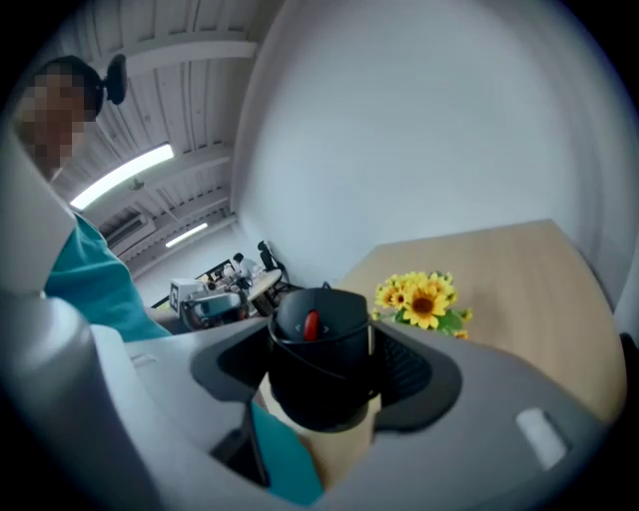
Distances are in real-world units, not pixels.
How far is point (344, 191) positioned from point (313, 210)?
0.45m

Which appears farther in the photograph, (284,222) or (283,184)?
(284,222)

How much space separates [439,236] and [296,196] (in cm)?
130.1

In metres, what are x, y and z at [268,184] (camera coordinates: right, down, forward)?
(-0.695, -0.863, 1.802)

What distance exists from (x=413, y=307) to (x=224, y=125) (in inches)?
106.48

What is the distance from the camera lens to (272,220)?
227.7 centimetres

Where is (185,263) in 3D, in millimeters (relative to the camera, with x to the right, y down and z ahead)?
(-4202, 419, 3691)

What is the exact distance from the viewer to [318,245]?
1652 mm

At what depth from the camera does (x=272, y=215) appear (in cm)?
218.2

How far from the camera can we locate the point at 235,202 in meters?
3.49

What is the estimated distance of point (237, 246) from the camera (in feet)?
15.09

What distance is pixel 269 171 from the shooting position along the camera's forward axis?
1.63 meters

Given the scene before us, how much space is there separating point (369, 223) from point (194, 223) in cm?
506.7

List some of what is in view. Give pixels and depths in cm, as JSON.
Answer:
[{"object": "black computer mouse", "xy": [319, 363], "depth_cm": 8.2}]

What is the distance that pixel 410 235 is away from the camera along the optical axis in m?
0.81

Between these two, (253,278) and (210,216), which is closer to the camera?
(253,278)

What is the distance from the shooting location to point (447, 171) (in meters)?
0.52

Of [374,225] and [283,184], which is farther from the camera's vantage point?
[283,184]
